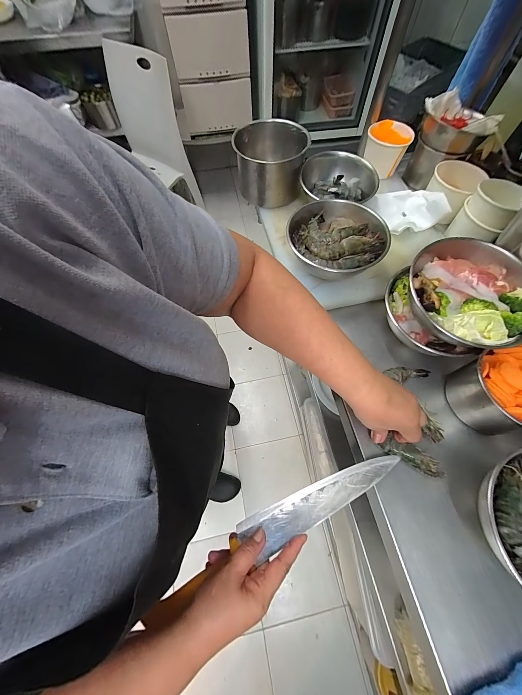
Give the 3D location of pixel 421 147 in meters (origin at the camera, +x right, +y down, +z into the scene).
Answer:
(0.357, -0.445, 0.572)

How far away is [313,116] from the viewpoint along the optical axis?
149.6cm

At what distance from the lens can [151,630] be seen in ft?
0.874

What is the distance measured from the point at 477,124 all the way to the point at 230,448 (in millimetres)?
1276

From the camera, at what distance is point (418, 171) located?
615mm

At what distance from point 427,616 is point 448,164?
0.813 meters

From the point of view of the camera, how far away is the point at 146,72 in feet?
3.516

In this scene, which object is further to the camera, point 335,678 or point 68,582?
point 335,678

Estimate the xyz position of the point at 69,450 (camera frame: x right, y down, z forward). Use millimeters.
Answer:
(-108, 58, 147)

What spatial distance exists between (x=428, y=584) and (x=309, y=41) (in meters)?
1.881

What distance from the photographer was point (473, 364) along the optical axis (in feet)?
1.273

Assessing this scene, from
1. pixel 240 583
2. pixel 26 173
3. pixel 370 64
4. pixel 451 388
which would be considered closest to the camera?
pixel 26 173

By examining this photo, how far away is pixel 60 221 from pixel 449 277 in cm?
43.9

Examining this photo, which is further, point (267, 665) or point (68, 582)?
point (267, 665)

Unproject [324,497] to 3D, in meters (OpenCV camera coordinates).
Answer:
(0.085, 0.201, 0.348)

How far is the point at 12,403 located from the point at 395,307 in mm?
459

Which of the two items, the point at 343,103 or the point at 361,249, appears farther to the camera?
the point at 343,103

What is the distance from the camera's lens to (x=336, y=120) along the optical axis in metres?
1.467

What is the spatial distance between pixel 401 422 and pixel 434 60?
7.063ft

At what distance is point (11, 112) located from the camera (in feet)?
0.361

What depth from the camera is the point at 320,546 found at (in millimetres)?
1045

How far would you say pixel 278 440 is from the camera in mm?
1221

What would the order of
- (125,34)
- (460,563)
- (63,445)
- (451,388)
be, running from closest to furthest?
(63,445), (460,563), (451,388), (125,34)
